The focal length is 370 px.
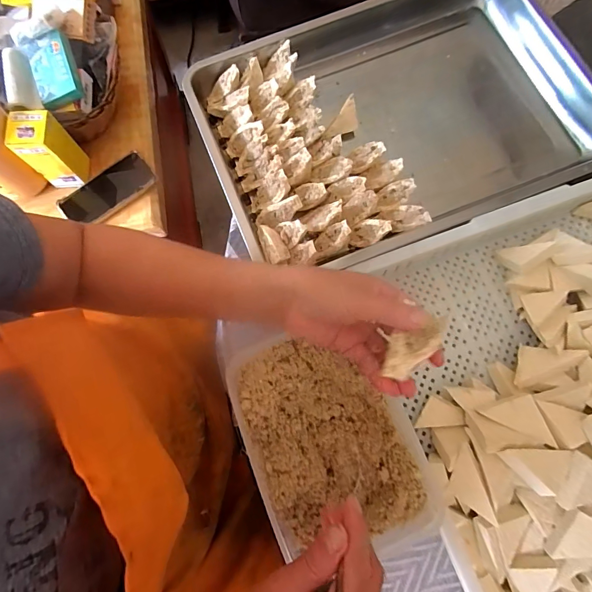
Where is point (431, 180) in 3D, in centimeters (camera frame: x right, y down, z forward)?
(18.1, -15.8, 50.4)

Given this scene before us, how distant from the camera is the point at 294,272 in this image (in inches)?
12.34

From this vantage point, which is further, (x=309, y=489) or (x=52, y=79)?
(x=52, y=79)

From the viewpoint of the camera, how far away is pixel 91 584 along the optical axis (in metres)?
0.229

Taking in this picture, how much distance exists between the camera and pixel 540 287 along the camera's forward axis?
443 millimetres

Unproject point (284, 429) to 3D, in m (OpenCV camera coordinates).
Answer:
(-0.013, 0.131, 0.385)

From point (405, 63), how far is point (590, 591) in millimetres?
646

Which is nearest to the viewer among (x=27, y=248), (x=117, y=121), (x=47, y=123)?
(x=27, y=248)

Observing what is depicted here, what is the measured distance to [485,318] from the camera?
18.24 inches

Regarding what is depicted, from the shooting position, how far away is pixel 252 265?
1.054 ft

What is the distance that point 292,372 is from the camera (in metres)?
0.376

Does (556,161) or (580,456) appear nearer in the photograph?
(580,456)

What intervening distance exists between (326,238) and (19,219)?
1.003 ft

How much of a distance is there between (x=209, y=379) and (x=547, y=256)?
423 mm

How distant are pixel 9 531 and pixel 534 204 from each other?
1.777 feet

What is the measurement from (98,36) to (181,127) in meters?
0.672

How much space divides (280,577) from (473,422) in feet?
0.791

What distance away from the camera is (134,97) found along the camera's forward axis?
0.676m

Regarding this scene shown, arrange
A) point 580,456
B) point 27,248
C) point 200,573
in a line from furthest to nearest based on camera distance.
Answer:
point 200,573, point 580,456, point 27,248

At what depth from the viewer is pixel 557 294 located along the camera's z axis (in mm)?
438

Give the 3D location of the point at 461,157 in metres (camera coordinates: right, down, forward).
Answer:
(0.225, -0.192, 0.513)

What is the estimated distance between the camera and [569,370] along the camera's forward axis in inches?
16.26

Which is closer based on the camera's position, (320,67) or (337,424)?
(337,424)
